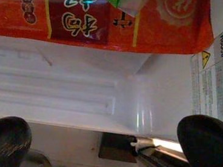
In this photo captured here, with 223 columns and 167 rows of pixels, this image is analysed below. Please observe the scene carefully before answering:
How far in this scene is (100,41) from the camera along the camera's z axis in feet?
0.713

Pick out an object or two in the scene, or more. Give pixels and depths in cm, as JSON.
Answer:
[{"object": "orange packet", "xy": [80, 8], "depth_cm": 20.9}]

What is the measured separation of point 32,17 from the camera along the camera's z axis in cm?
21.3

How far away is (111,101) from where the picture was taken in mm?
460

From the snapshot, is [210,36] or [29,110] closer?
[210,36]

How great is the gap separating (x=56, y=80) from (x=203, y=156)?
1.325 feet

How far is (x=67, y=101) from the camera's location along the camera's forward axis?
0.463 meters

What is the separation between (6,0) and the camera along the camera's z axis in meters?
0.208

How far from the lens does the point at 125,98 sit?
0.458m

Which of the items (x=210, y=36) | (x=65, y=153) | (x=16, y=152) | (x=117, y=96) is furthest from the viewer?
(x=65, y=153)

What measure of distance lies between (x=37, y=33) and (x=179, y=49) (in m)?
0.124

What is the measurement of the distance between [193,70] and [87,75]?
272mm

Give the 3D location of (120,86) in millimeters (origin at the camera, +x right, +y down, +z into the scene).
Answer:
(17, 6, 460)

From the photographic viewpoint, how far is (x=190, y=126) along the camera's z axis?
0.312 ft

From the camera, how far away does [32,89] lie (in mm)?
464

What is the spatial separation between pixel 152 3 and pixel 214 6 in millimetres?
46

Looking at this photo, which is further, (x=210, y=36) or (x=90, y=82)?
(x=90, y=82)

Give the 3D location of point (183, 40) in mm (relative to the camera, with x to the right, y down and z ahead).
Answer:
(58, -35, 207)
